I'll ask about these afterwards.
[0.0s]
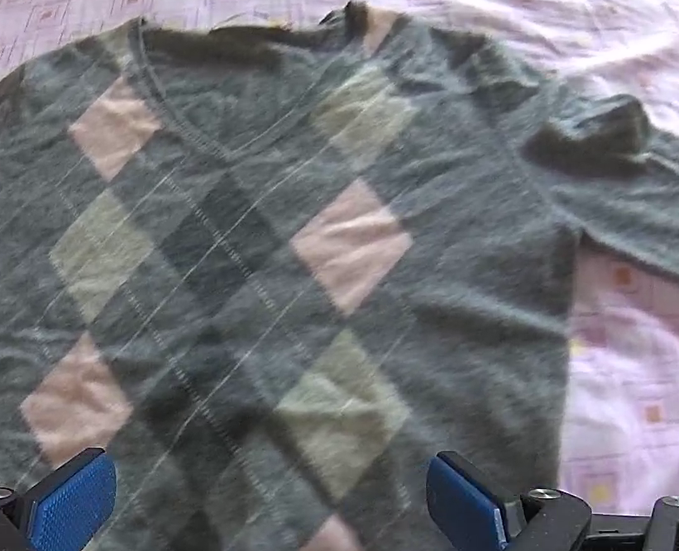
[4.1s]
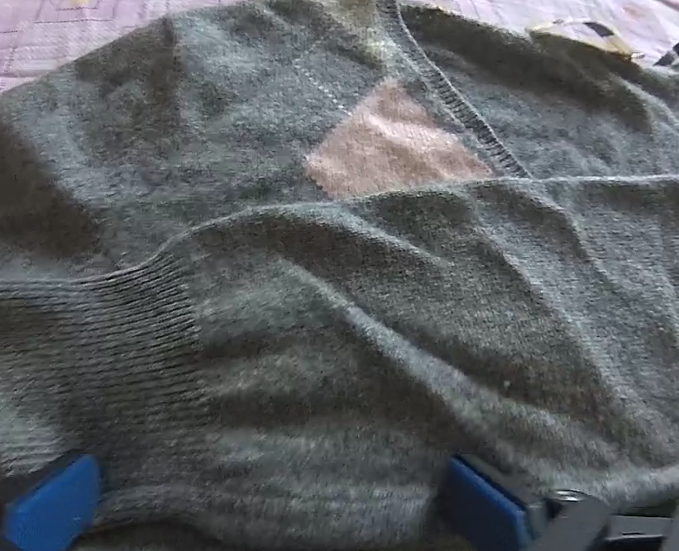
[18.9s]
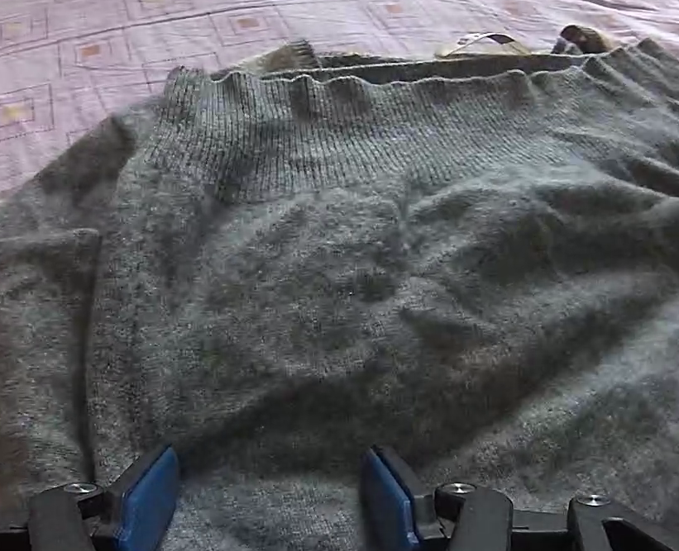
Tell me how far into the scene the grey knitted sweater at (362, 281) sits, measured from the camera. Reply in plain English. Roughly 0.188 m.
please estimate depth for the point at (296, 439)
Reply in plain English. Estimated at 0.158 m.
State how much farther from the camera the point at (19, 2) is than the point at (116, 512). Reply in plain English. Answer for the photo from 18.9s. I'd say 0.217 m.
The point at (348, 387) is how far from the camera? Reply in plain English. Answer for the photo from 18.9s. 0.166 m.
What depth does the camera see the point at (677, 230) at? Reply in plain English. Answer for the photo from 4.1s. About 0.207 m from the camera.
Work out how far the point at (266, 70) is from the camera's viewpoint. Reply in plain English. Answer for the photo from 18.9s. I'd estimate 0.268 m.
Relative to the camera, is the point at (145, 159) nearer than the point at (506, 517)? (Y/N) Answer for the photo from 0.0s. N
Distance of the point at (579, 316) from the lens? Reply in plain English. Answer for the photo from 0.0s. About 0.348 m.
